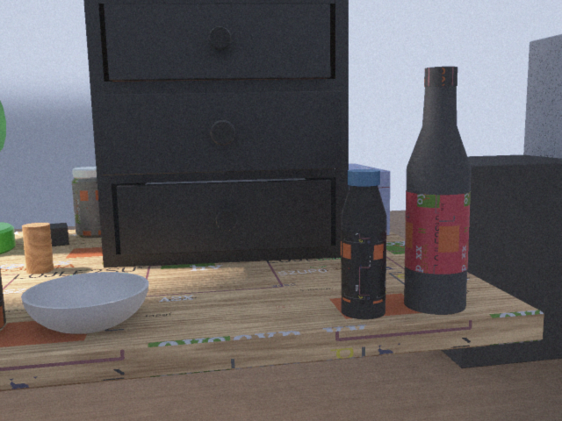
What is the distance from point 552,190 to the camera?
6.513 ft

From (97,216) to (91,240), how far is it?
0.135 feet

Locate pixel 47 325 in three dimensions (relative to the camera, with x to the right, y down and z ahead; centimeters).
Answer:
(-20.0, 9.9, 46.9)

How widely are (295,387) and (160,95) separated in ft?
5.01

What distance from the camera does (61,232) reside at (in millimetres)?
844

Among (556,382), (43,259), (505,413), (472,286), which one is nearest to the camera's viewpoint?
(472,286)

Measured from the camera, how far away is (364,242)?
0.50 m

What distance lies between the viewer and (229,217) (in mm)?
677

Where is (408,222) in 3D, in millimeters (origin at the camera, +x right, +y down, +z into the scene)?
(123, 11, 528)

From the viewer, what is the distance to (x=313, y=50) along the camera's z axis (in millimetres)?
682

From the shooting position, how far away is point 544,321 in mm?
2066

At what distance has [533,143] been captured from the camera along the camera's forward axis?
2.32 m

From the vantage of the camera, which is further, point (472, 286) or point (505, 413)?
point (505, 413)

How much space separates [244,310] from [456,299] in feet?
0.67

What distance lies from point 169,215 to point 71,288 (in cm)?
17.9

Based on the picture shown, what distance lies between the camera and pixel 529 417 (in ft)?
5.59

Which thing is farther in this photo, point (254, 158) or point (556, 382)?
point (556, 382)
